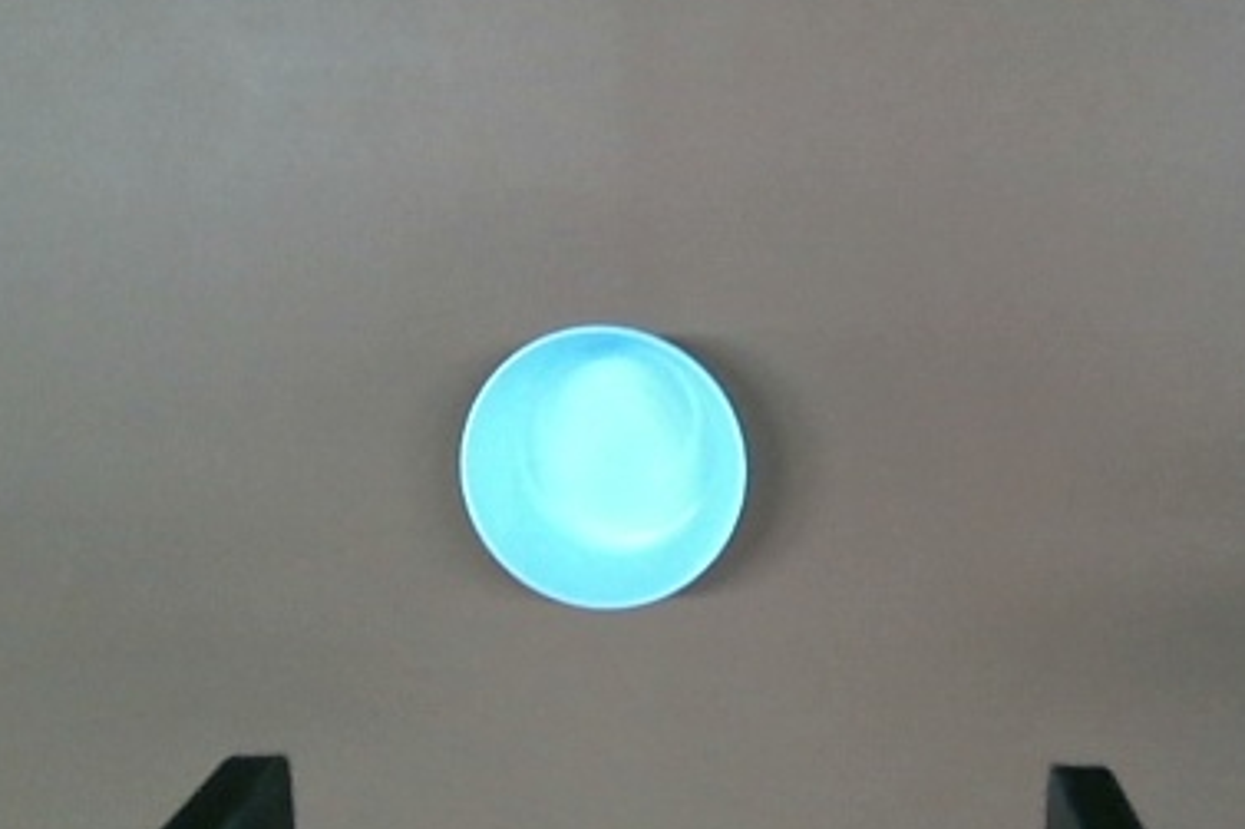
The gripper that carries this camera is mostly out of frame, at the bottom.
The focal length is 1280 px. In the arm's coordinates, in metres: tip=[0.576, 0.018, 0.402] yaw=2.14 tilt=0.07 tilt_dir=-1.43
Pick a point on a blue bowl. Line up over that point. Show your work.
Blue bowl: at (602, 470)
Spot straight below the gripper: (797, 381)
Gap right in the image ≈ -0.088 m
Gap up in the image ≈ -0.039 m
Image right, in the arm's axes = (cos(yaw), sin(yaw)) = (cos(2.14), sin(2.14)) = (-0.539, 0.842)
Image up, in the arm's axes = (-sin(yaw), cos(yaw)) = (-0.842, -0.539)
Move = gap right × image right + gap up × image up = -0.088 × (-0.539, 0.842) + (-0.039) × (-0.842, -0.539) = (0.080, -0.053) m
Target = tip + move = (0.576, 0.018) + (0.080, -0.053) = (0.656, -0.035) m
Distance to move = √(0.080² + (-0.053)²) = 0.096 m
Already lined up (within 0.02 m)? 0.096 ≥ 0.02, so no
